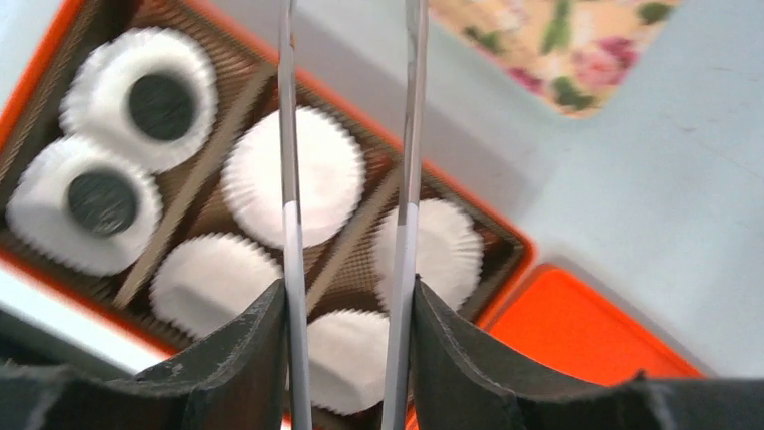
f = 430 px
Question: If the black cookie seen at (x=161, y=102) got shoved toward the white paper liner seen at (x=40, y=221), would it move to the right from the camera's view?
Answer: no

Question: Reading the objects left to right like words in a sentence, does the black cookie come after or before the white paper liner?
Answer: after

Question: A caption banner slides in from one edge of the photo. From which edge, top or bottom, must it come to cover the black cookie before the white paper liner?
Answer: top

